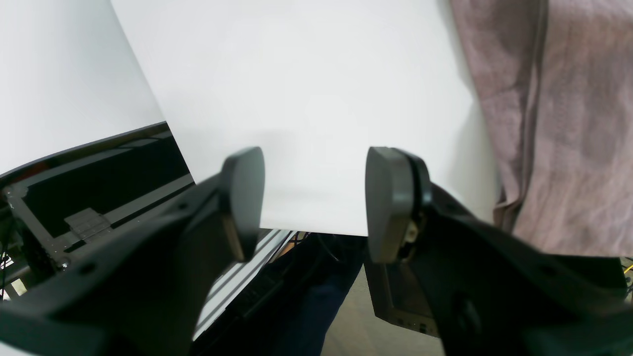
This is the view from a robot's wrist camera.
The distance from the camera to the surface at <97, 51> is 16 inches.
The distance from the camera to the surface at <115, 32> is 16 inches.
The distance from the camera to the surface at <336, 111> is 8 inches.
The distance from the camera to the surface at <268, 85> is 9 inches.
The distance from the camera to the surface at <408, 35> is 6 inches.
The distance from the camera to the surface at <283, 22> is 8 inches.
